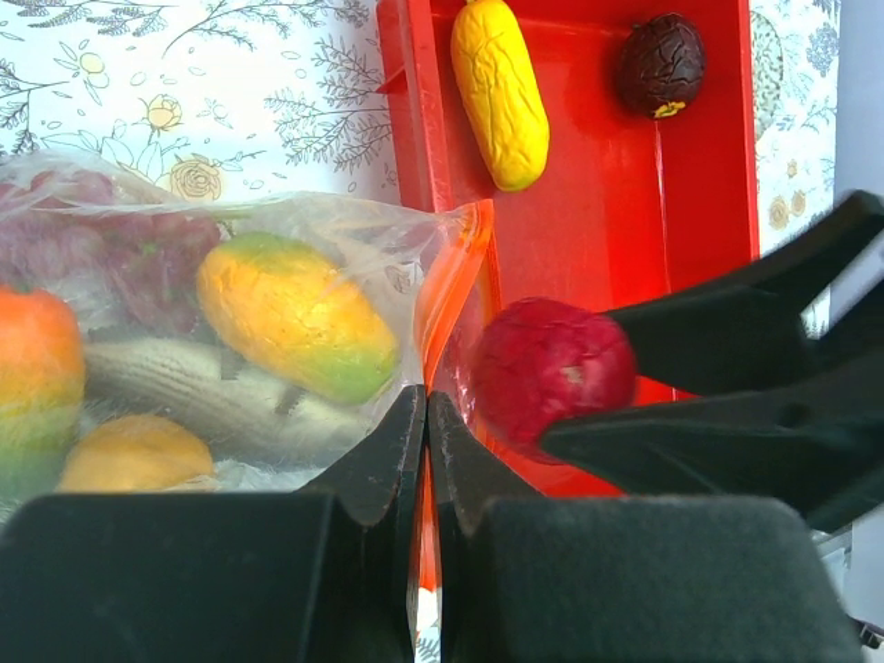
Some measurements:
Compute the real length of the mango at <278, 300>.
In the real world, the longest dimension of the mango at <278, 300> is about 10.5cm.
